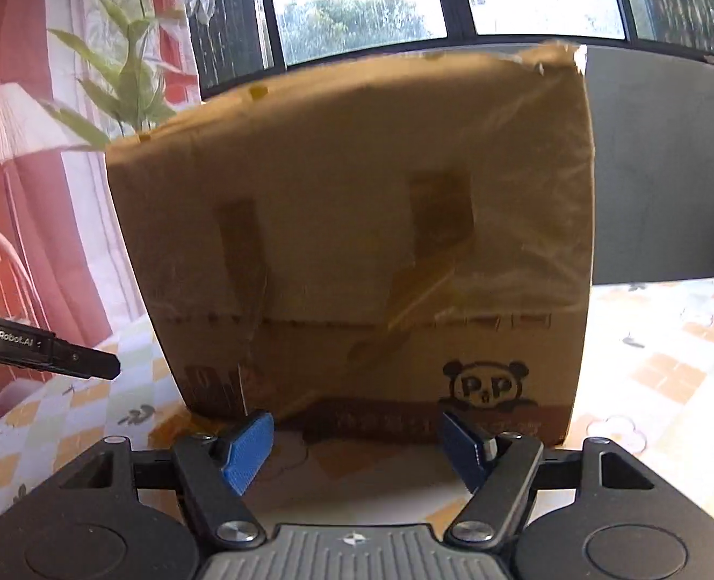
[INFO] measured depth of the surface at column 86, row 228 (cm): 52.4
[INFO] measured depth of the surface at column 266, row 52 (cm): 143.6
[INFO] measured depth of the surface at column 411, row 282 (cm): 18.3
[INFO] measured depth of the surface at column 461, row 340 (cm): 19.9
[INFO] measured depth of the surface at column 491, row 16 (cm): 122.4
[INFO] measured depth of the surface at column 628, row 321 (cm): 32.4
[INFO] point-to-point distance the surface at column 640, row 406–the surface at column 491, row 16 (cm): 154.8
